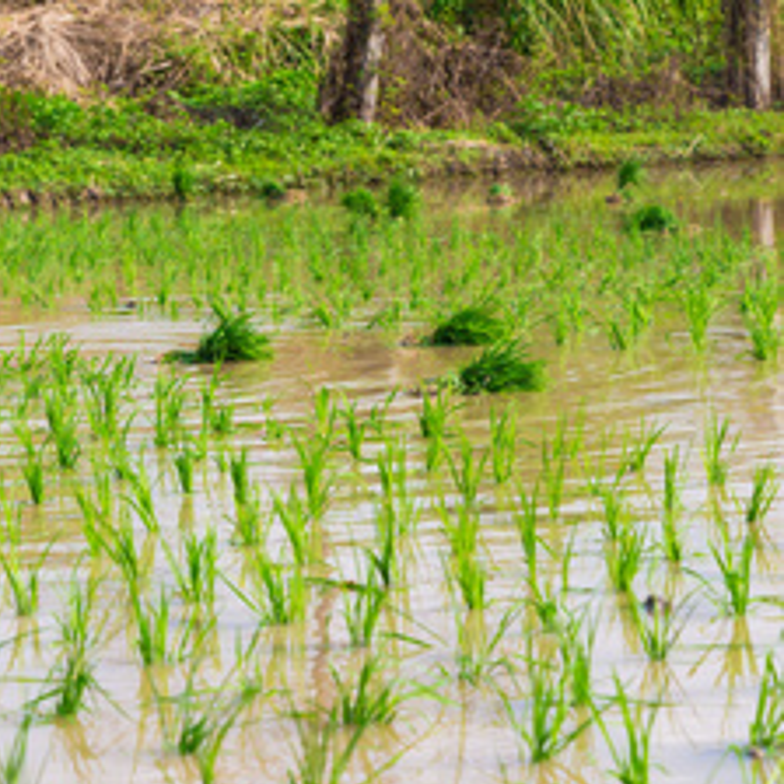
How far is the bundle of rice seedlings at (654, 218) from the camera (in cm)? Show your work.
Opposite edges: (625, 219), (676, 219)
Real span ≈ 28.3 cm
Span in pixels = 676 - 625 = 51 px
Focal length ≈ 3850 px
Depth = focal length * real span / span in pixels = 3850 * 28.3 / 51 = 2136.4 cm
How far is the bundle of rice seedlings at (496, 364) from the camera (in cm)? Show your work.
Opposite edges: (458, 372), (543, 367)
Real span ≈ 24.1 cm
Span in pixels = sqrt((543 - 458)^2 + (372 - 367)^2) = 85 px
Depth = focal length * real span / span in pixels = 3850 * 24.1 / 85 = 1091.6 cm
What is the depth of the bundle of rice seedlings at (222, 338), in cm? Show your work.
Opposite edges: (165, 354), (271, 354)
Real span ≈ 34.9 cm
Span in pixels = 271 - 165 = 106 px
Depth = focal length * real span / span in pixels = 3850 * 34.9 / 106 = 1267.6 cm
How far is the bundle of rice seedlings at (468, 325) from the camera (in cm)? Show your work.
Opposite edges: (431, 330), (511, 330)
Real span ≈ 27.4 cm
Span in pixels = 511 - 431 = 80 px
Depth = focal length * real span / span in pixels = 3850 * 27.4 / 80 = 1318.6 cm
